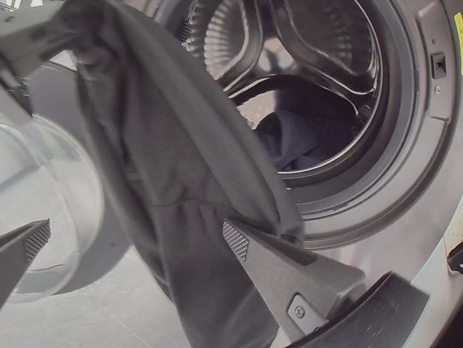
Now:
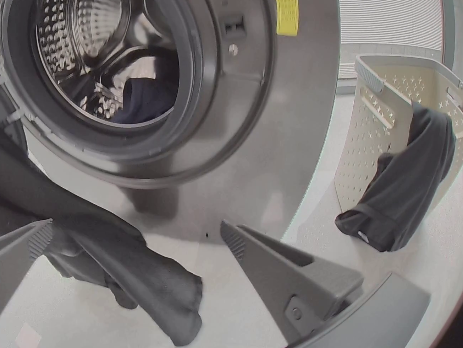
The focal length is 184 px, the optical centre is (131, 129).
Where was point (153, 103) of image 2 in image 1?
[298, 144]
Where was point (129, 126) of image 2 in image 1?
[284, 171]
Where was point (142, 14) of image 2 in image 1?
[273, 39]
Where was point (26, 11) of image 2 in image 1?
[177, 24]
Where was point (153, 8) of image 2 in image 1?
[285, 32]
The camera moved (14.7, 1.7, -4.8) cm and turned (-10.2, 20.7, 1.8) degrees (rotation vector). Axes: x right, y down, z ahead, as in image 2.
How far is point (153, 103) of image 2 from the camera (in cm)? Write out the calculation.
Match in image 1: (298, 144)
Lens distortion: too large to triangulate
Depth by eye ≈ 39.9 cm
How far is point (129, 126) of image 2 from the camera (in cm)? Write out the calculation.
Match in image 1: (284, 171)
Lens distortion: too large to triangulate
Depth by eye ≈ 36.2 cm
